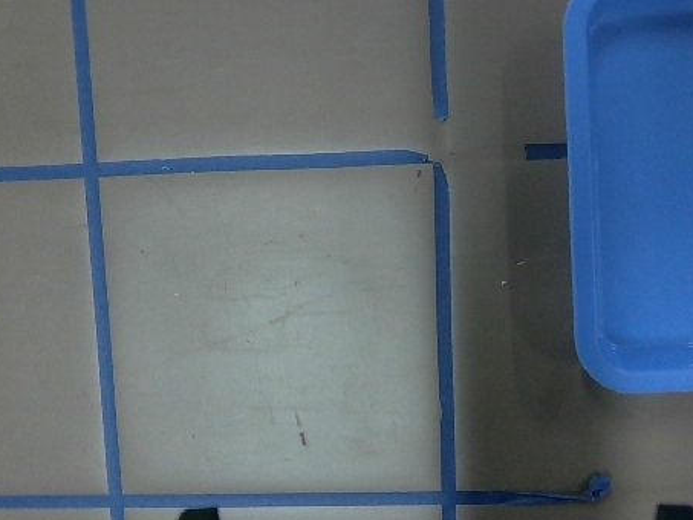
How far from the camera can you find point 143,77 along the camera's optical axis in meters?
0.489

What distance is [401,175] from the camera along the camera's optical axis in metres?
0.476

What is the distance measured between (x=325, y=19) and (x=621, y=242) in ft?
0.807

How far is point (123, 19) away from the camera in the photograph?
19.12 inches

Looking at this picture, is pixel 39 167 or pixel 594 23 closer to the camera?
pixel 594 23

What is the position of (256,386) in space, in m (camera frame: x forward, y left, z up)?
(0.503, 0.063, -0.089)

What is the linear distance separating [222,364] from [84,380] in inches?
3.96

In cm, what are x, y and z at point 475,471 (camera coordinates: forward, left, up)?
(49.1, -9.0, -14.8)

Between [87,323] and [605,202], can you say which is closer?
[605,202]

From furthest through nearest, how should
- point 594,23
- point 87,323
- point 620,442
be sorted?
point 87,323 > point 620,442 > point 594,23

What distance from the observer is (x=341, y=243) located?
48.5 centimetres

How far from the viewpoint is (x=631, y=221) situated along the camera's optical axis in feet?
1.507

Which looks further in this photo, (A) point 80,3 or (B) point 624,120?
(A) point 80,3

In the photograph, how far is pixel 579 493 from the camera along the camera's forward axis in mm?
485

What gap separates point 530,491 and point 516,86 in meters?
0.278

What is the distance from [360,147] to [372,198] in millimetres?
35

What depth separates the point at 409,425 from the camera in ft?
1.619

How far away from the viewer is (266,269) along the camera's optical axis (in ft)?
1.618

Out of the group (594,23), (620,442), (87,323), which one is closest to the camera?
(594,23)

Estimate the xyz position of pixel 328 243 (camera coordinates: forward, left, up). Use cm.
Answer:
(48.6, 1.2, 1.1)

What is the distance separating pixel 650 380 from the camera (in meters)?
0.438

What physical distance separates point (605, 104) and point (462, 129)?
9.3 centimetres

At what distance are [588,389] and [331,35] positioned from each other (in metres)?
0.294
